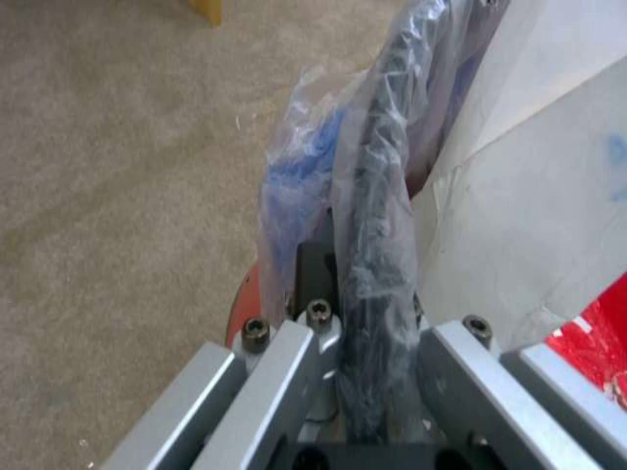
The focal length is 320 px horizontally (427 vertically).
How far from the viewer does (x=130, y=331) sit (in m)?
0.45

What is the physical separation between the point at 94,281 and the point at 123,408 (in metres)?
0.16

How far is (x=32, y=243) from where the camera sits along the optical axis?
474mm

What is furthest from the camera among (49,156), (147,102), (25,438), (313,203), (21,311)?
(147,102)

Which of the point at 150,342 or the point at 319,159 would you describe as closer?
the point at 319,159

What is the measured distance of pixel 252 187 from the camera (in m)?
0.62

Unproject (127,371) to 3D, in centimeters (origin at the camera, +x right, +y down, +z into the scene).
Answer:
(-25.1, 14.1, 42.4)

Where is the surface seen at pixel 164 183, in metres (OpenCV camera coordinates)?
(-0.274, -0.068, 0.582)

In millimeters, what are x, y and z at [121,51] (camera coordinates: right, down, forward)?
(-448, -315, 731)

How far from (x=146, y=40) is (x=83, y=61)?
0.491ft

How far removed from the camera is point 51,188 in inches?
20.64

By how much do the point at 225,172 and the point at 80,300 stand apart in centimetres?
28.6

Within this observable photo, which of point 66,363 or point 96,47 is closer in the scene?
point 66,363

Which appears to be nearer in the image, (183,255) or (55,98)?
(183,255)

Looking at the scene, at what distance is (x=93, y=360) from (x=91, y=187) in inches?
9.45

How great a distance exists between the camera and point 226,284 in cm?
52.0

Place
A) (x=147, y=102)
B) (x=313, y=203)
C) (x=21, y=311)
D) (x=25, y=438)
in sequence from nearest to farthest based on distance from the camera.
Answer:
(x=313, y=203), (x=25, y=438), (x=21, y=311), (x=147, y=102)

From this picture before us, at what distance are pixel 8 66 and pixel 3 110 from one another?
0.10 meters

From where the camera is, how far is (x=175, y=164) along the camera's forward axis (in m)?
0.61

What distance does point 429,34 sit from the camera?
4.59 inches

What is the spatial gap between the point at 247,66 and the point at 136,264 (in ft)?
1.58

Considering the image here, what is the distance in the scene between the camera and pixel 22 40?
665 millimetres

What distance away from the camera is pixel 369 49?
961mm
